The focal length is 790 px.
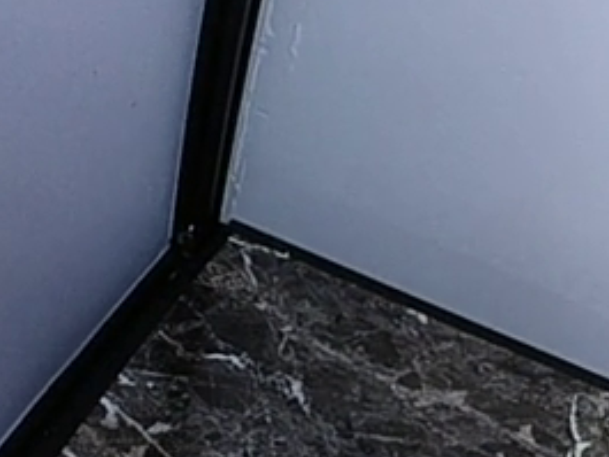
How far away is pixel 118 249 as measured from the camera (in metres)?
0.535

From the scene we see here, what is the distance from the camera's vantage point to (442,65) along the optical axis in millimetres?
500

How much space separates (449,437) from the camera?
48.3cm

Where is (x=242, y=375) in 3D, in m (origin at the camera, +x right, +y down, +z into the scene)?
(-0.040, 0.092, 0.490)

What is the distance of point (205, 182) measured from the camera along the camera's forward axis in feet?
1.961

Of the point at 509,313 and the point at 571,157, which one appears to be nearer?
the point at 571,157

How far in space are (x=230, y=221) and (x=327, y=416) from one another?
21.2 cm

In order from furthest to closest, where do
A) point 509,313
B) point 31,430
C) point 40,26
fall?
point 509,313 > point 31,430 > point 40,26

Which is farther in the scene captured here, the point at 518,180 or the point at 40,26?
the point at 518,180

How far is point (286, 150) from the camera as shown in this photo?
0.582m

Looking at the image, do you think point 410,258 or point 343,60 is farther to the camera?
point 410,258

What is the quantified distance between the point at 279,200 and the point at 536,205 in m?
0.197

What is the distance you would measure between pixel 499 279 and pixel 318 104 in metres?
0.183

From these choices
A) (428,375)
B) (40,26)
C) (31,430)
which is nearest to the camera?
(40,26)

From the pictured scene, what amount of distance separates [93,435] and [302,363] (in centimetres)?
14.5

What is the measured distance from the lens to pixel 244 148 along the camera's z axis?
0.596m

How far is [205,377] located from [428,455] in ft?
0.481

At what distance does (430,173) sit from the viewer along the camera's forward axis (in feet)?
1.788

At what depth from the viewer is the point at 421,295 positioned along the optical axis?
599 mm

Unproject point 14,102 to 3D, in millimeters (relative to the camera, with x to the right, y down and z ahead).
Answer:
(-137, -60, 354)

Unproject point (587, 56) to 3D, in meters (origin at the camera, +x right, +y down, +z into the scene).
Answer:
(0.173, -0.109, 0.459)

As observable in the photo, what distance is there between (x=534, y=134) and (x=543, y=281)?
11.7cm

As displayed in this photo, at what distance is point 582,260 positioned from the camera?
20.96 inches
